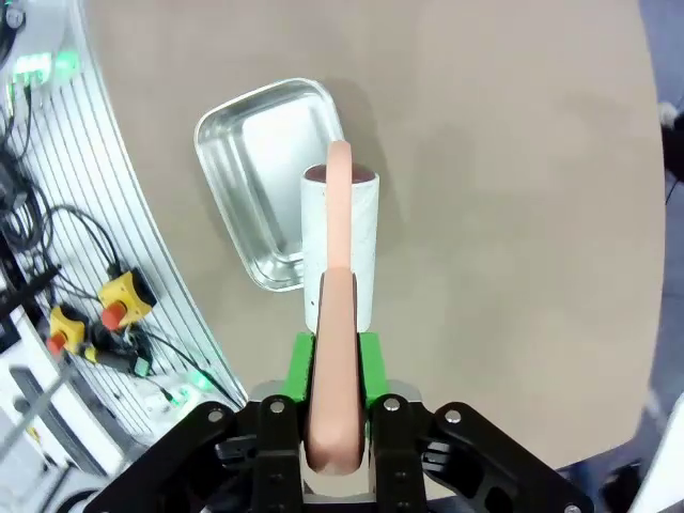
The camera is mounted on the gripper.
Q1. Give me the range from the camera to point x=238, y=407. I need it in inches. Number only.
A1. 28.5

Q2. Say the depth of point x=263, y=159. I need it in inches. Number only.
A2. 14.9

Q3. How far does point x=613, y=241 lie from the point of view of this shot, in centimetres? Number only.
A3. 37.4

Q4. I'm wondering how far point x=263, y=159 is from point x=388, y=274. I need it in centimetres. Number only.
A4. 17.9

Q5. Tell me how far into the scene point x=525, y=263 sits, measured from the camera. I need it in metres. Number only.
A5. 0.398

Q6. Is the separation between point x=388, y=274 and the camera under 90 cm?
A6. yep

